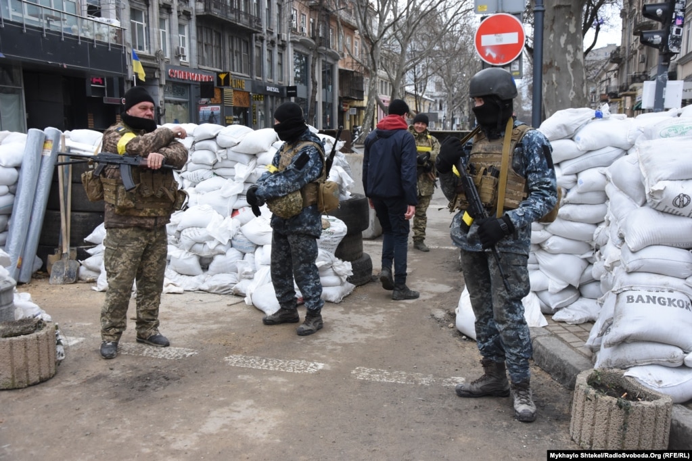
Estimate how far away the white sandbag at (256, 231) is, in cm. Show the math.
Edge pixels: (240, 229), (272, 229)
Real size: about 31.7 cm
Size in the image = 272 - 240 = 32 px
Focal length: about 610 px
Depth = focal length * real size / size in the image = 610 * 31.7 / 32 = 604.3 cm
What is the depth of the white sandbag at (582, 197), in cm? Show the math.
Edge pixels: (564, 195), (606, 196)
Real size: about 33.4 cm
Size in the image = sqrt((606 - 564)^2 + (196 - 195)^2) = 42 px
Depth = focal length * real size / size in the image = 610 * 33.4 / 42 = 485.1 cm
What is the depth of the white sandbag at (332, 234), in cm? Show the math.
Edge pixels: (337, 218), (324, 249)
Real size: about 32.3 cm
Size in the image = sqrt((337 - 324)^2 + (249 - 218)^2) = 34 px
Depth = focal length * real size / size in the image = 610 * 32.3 / 34 = 579.5 cm
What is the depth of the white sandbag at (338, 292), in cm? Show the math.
Edge pixels: (321, 295), (355, 287)
Real size: about 32.9 cm
Size in the image = sqrt((355 - 321)^2 + (295 - 287)^2) = 35 px
Depth = focal length * real size / size in the image = 610 * 32.9 / 35 = 573.4 cm
